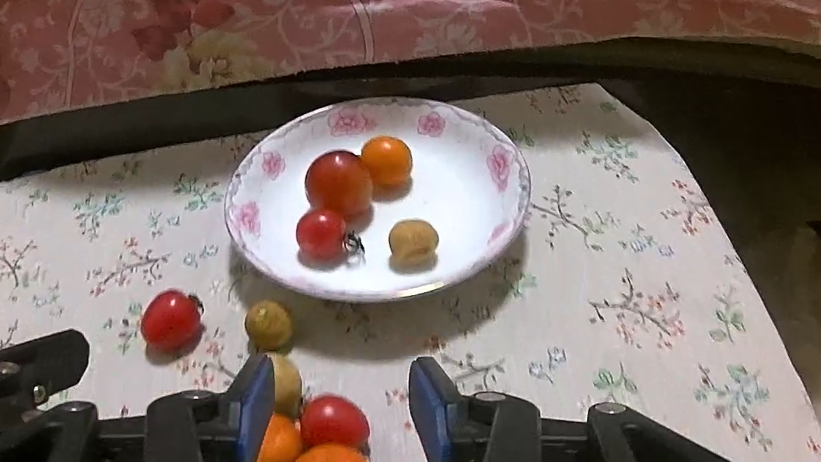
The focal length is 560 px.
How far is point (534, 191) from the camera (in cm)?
35.3
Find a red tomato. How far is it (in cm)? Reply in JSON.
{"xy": [171, 320], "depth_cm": 29.4}
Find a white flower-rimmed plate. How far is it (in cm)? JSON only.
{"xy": [246, 200], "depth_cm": 34.8}
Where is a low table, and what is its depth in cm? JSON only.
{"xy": [670, 320], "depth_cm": 26.5}
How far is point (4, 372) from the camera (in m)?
0.124
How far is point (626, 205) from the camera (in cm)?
33.0
